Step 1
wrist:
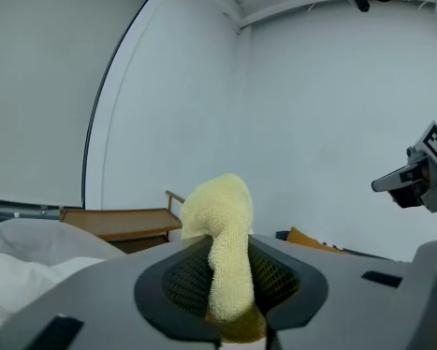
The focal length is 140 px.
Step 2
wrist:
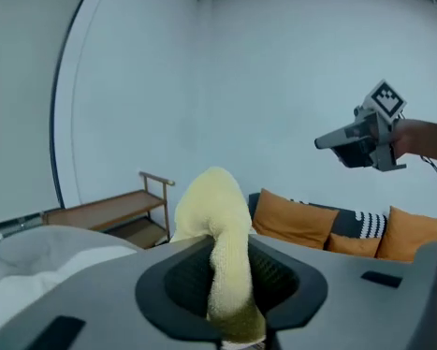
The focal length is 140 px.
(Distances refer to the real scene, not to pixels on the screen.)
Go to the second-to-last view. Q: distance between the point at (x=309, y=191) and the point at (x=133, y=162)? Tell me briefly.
Approximately 47.1in.
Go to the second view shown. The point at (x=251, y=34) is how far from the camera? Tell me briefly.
Maybe 34.6in.
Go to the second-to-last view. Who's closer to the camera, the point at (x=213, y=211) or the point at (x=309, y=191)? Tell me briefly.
the point at (x=213, y=211)
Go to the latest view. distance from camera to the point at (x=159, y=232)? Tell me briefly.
Estimated at 36.0in.
